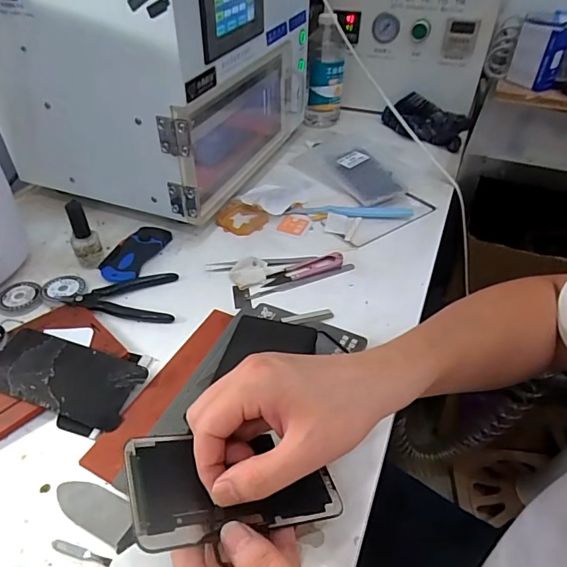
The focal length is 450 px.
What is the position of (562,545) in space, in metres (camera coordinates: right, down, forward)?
(0.169, 0.159, 0.277)

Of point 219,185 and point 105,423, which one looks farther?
point 219,185

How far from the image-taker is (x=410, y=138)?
77.1cm

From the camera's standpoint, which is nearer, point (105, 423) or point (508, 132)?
point (105, 423)

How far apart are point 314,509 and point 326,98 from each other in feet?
2.194

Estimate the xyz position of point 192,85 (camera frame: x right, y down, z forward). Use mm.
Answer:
(-91, -195, 453)

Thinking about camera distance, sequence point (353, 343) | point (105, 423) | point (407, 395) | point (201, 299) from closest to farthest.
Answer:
point (407, 395) < point (105, 423) < point (353, 343) < point (201, 299)

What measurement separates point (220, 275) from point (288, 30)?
1.165ft

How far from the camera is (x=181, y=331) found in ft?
1.482

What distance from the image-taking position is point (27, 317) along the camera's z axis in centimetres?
45.8

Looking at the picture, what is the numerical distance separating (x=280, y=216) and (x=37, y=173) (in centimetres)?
33.1

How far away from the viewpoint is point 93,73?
475 mm

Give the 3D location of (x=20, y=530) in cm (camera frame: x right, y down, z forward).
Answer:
(-18.7, 17.6, 30.5)

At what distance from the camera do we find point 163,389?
0.392 m

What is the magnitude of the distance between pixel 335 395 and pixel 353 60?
0.734m

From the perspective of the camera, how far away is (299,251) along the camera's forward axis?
553 mm

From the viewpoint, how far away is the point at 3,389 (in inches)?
14.77

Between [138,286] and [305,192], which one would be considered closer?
[138,286]

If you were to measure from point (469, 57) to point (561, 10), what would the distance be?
0.790 feet

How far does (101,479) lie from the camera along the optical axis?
334mm

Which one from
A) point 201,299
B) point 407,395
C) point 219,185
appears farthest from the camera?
point 219,185

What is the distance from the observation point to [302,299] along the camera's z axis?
1.595ft

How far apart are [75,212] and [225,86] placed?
21.8 centimetres
